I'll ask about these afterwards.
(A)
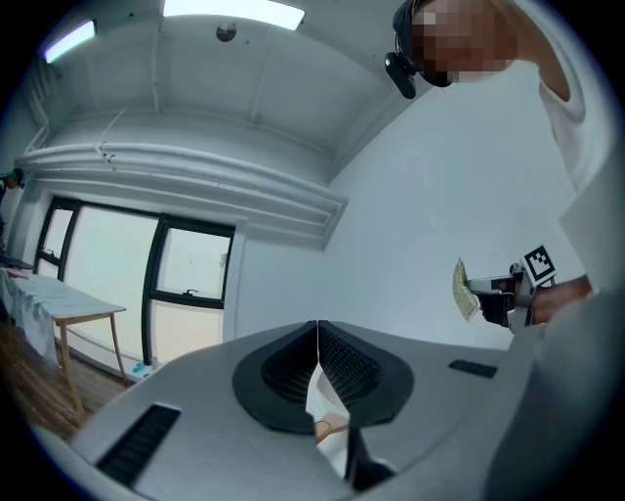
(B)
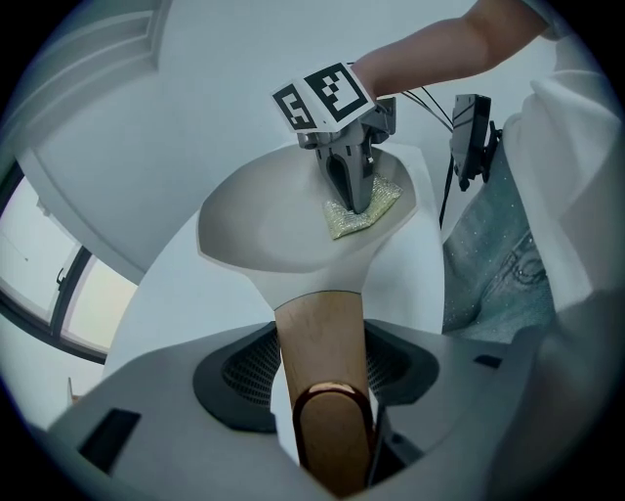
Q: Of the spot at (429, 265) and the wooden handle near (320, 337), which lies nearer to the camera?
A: the wooden handle near (320, 337)
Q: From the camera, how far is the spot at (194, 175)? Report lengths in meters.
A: roughly 0.9 meters
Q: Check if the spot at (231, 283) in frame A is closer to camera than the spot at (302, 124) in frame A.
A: yes
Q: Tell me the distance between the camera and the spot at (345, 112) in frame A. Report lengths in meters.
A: roughly 1.6 meters
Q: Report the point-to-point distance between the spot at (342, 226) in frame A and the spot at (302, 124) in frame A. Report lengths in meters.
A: roughly 1.6 meters
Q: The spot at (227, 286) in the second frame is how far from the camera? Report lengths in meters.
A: roughly 0.2 meters
